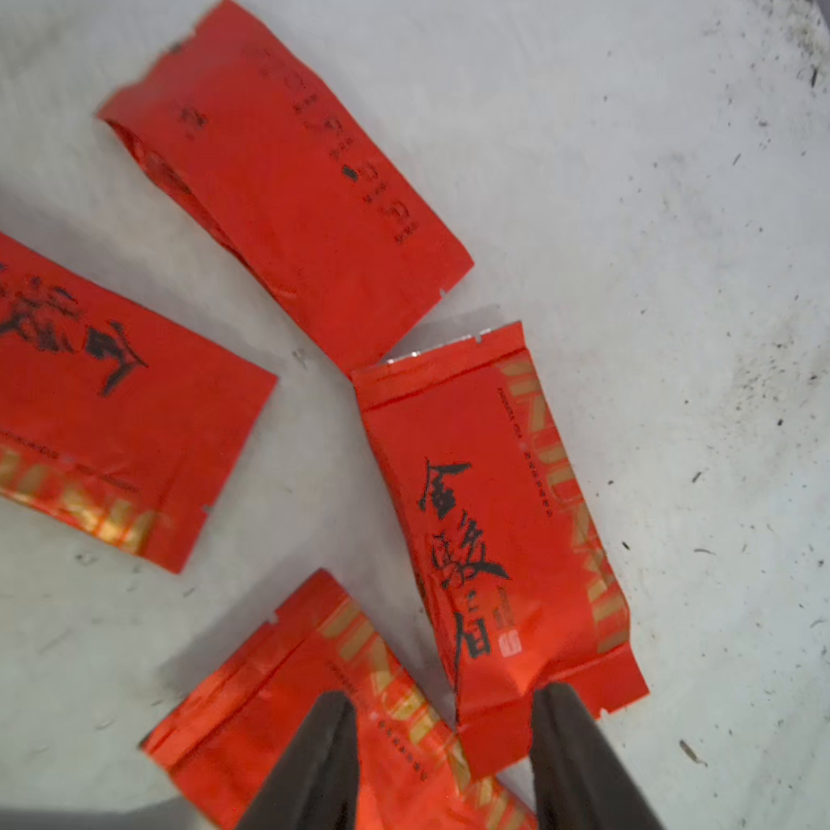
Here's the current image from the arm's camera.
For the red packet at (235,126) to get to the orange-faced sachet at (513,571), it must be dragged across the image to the right.
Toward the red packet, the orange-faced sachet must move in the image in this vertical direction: up.
